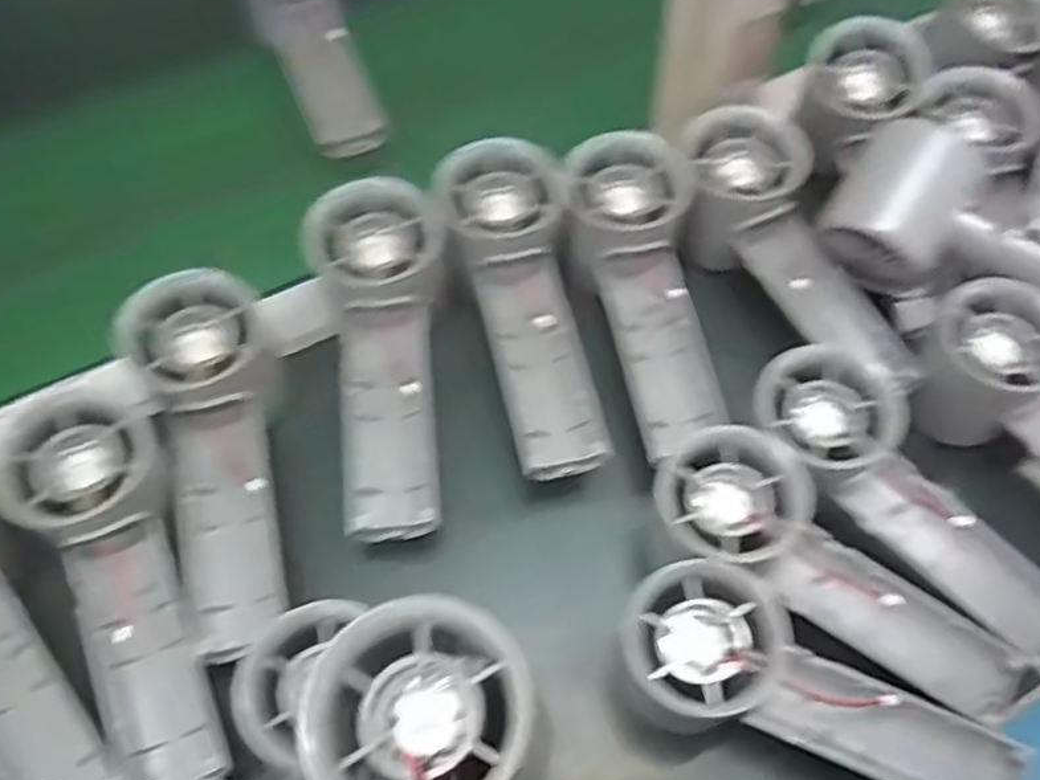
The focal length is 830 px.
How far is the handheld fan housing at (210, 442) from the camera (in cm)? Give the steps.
Edge pixels: (166, 274), (267, 627)
Real size ≈ 14.6 cm
Size in the image = sqrt((267 - 166)^2 + (627 - 274)^2) = 367 px
Distance from the camera = focal length * real size / size in the image = 830 * 14.6 / 367 = 33.0 cm
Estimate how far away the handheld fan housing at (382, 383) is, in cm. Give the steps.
Edge pixels: (363, 178), (419, 538)
Real size ≈ 15.8 cm
Size in the image = sqrt((419 - 363)^2 + (538 - 178)^2) = 364 px
Distance from the camera = focal length * real size / size in the image = 830 * 15.8 / 364 = 36.0 cm
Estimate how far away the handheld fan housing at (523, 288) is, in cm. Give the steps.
Edge pixels: (482, 139), (584, 473)
Real size ≈ 15.4 cm
Size in the image = sqrt((584 - 482)^2 + (473 - 139)^2) = 349 px
Distance from the camera = focal length * real size / size in the image = 830 * 15.4 / 349 = 36.6 cm
